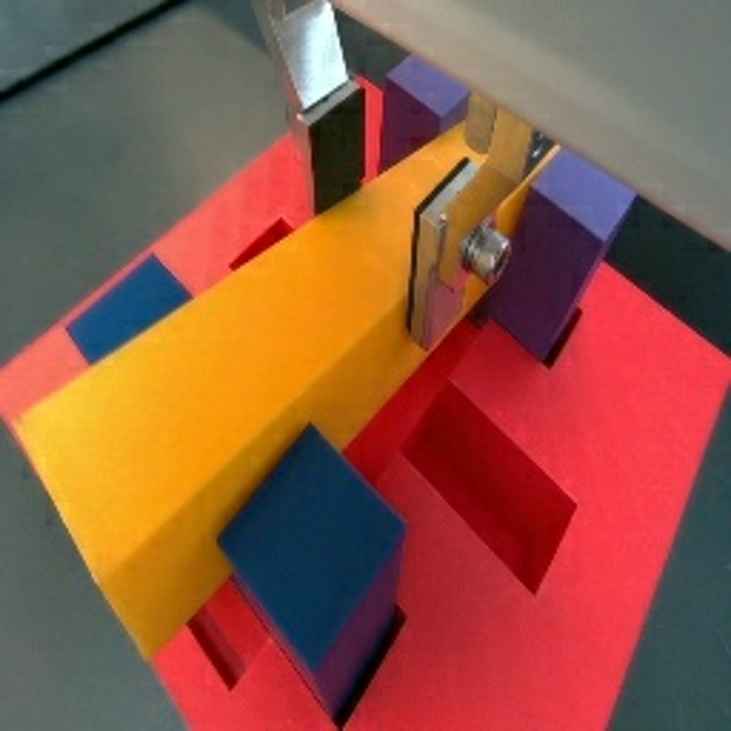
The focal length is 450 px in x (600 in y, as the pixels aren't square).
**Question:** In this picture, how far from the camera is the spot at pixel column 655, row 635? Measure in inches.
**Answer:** 8.1 in

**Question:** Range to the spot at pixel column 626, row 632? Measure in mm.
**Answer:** 152 mm

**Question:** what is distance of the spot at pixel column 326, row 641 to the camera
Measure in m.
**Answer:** 0.092 m

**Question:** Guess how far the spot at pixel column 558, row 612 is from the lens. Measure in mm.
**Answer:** 154 mm

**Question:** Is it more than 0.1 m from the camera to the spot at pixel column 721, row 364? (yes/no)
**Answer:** yes

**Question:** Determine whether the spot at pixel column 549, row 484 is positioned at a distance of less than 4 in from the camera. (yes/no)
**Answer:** no

